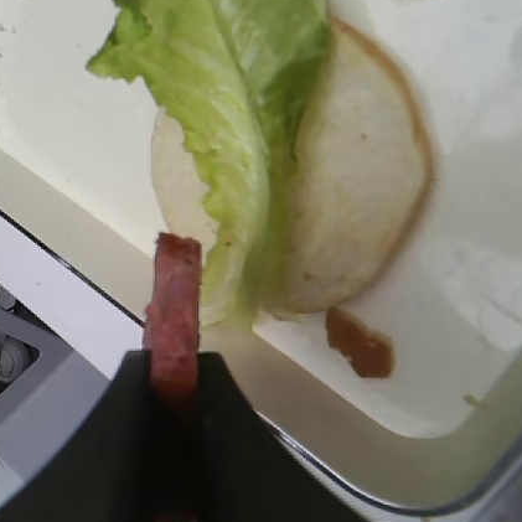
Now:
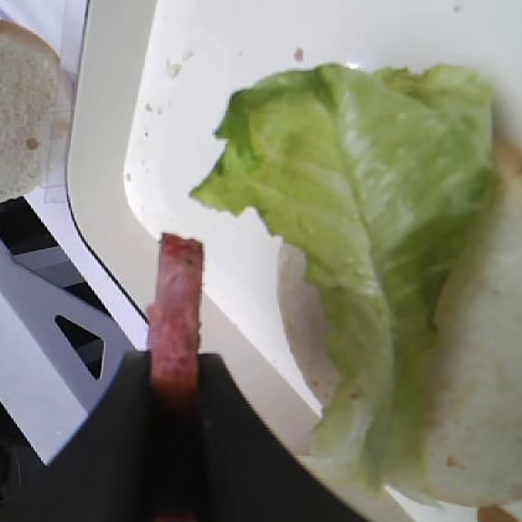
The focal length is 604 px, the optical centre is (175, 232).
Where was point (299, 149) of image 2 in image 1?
[176, 26]
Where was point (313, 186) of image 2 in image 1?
[188, 59]
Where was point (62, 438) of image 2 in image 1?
out of view
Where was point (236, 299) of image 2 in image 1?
[106, 201]
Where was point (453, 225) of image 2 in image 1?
[306, 67]
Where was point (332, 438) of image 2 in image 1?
[212, 285]
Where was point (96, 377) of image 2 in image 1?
out of view
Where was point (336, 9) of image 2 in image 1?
out of view
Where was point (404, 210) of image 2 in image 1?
[272, 54]
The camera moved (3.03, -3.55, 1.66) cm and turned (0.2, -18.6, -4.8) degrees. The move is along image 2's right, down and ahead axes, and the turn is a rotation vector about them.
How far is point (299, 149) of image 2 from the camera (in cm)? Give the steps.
In image 1: (176, 26)
Lens distortion: small
Corrected for the turn = (176, 26) rotated by (-0.2, 18.6, 4.8) degrees = (398, 25)
Shift in y = 25 - 149 = -124 px
Pixels from centre = 25 - 232 = -207 px
Depth = (focal length * move down - pixels from centre * move ahead) / shift = (604 * (-3.55) - (-207) * 1.66) / (-124) = (-2144.2 - (-343.62)) / (-124) = -1800.58 / (-124) = 14.5 cm
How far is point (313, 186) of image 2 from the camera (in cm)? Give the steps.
In image 1: (188, 59)
Lens distortion: small
Corrected for the turn = (188, 59) rotated by (-0.2, 18.6, 4.8) degrees = (408, 60)
Shift in y = 60 - 186 = -126 px
Pixels from centre = 60 - 232 = -172 px
Depth = (focal length * move down - pixels from centre * move ahead) / shift = (604 * (-3.55) - (-172) * 1.66) / (-126) = (-2144.2 - (-285.52)) / (-126) = -1858.68 / (-126) = 14.8 cm
